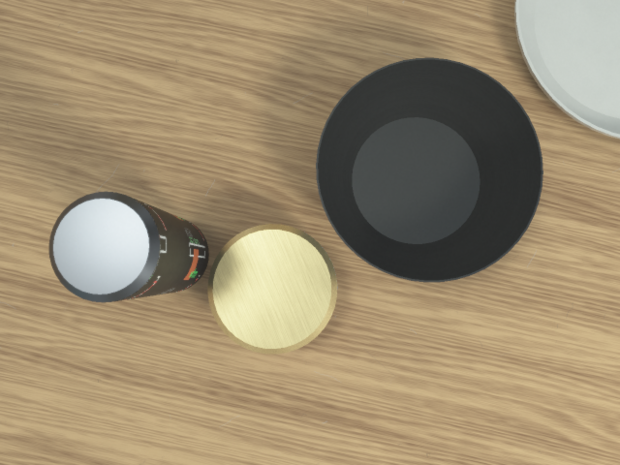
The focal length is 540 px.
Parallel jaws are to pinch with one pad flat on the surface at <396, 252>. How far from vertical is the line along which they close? 57°
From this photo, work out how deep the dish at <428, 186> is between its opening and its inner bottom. 0.04 metres
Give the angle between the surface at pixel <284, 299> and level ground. 0°
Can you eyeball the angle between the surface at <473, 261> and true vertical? 26°
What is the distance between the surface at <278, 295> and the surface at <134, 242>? 0.12 metres
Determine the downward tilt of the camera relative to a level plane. 86°
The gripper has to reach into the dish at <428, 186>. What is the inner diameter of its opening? 0.14 metres
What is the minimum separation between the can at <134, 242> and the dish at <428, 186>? 0.08 metres
